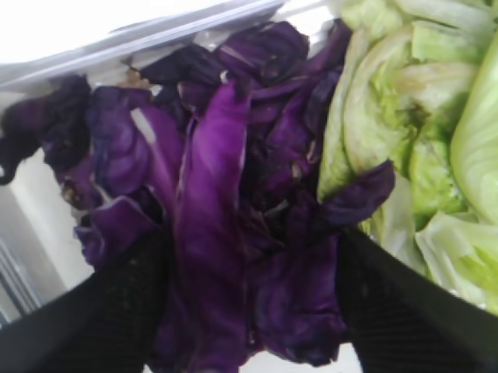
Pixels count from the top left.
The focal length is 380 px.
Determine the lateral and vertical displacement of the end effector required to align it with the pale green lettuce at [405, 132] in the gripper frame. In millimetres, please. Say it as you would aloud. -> Right by fifty-five millimetres / up by thirty-two millimetres
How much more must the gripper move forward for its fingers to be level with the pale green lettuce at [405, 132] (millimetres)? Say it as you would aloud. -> Twenty-nine millimetres
